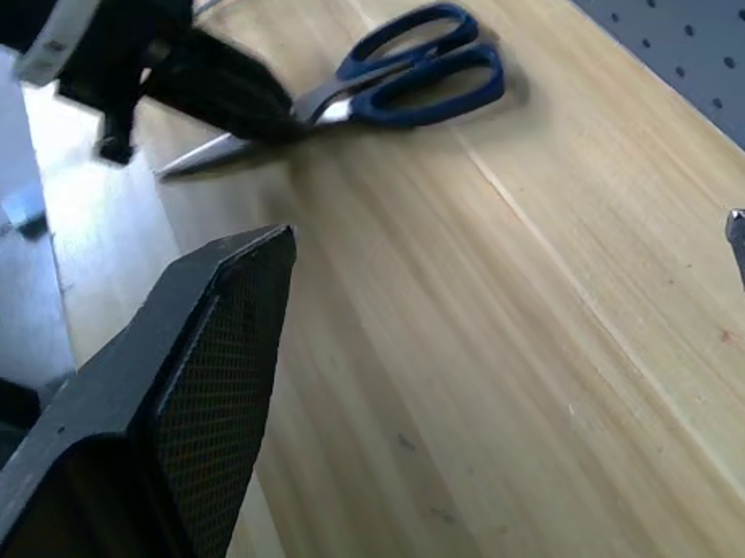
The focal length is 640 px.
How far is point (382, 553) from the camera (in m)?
0.21
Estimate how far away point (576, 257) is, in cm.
25.9
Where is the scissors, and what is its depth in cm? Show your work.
Location: (370, 89)
Endpoints: (291, 111), (490, 45)
Size in the image = √((490 − 291)² + (111 − 45)²) = 210 px
Physical size ≈ 10.7 cm
Depth = focal length × physical size / size in the image = 640 × 10.7 / 210 = 32.6 cm
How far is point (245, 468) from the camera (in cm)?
7.8
